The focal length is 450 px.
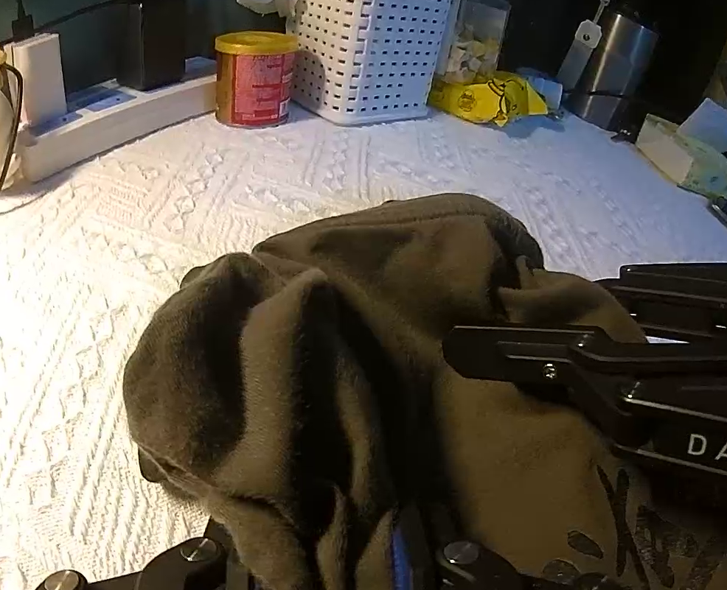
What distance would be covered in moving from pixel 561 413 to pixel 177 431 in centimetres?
10.7

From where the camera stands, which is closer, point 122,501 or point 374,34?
point 122,501

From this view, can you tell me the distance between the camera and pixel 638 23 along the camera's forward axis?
37.1 cm

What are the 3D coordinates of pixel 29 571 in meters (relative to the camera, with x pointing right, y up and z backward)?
(-0.090, -0.073, -0.080)

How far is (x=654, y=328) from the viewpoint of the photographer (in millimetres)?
132

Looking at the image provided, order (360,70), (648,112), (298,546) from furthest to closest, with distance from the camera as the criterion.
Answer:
(648,112), (360,70), (298,546)

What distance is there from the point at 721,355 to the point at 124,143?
312mm

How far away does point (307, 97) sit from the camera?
314mm

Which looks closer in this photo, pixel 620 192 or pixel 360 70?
pixel 360 70

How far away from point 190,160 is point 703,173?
1.635ft

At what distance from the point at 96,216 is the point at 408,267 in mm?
157

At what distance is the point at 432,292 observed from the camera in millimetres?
139

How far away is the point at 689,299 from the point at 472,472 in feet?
0.31

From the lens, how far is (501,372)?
0.13 m

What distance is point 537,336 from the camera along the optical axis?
122mm

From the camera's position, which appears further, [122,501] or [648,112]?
[648,112]

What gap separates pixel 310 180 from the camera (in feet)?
0.81

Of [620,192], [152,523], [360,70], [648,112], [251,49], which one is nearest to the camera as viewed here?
[152,523]

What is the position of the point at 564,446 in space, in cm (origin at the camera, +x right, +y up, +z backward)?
(6.0, -4.3, -12.0)

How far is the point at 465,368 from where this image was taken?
0.14 m

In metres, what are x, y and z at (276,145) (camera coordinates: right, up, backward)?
(-0.053, 0.095, -0.272)

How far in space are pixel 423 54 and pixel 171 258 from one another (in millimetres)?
242

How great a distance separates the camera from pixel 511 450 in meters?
0.12
